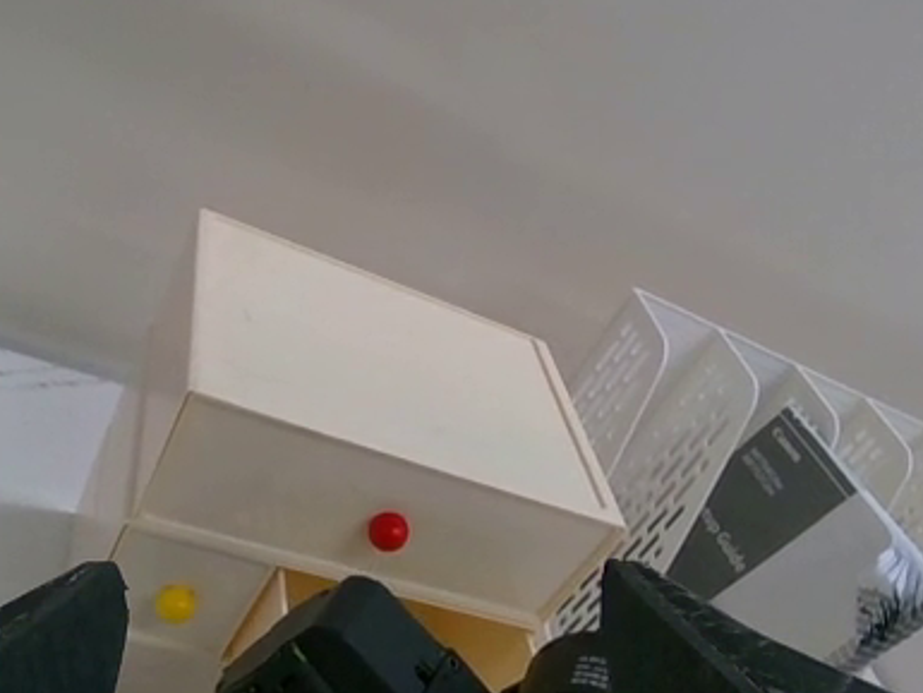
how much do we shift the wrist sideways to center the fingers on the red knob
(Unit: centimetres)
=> About 0.5 cm to the right.
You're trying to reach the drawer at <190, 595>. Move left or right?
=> Should be left.
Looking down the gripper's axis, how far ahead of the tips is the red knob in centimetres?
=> The red knob is 17.7 cm ahead.
